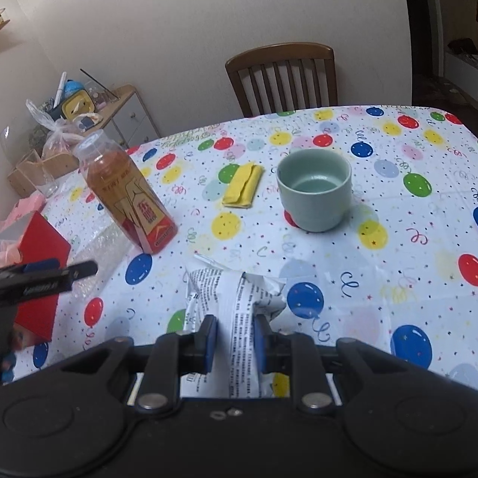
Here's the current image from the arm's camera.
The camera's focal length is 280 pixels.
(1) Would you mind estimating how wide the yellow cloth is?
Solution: 1.6in
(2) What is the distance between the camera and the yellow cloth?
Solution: 15.9in
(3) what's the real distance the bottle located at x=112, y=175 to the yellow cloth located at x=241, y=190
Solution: 7.3in
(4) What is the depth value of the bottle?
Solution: 11.8in
